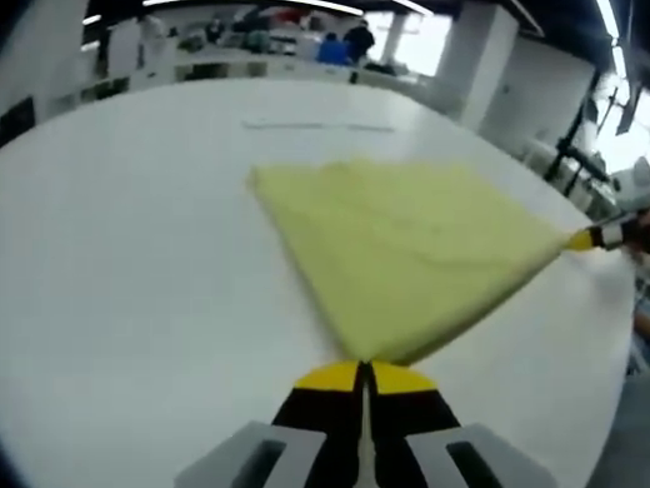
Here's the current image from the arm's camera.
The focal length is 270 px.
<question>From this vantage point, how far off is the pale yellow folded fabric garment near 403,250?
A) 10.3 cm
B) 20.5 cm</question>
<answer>B) 20.5 cm</answer>
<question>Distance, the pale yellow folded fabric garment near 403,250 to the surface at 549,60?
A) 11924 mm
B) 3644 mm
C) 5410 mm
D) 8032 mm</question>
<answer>C) 5410 mm</answer>
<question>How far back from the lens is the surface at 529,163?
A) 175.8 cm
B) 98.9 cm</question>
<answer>A) 175.8 cm</answer>
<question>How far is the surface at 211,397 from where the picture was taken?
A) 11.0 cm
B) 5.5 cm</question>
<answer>A) 11.0 cm</answer>
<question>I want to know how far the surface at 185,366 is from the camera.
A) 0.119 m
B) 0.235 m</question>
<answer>A) 0.119 m</answer>
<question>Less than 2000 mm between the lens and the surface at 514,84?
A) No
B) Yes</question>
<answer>A) No</answer>
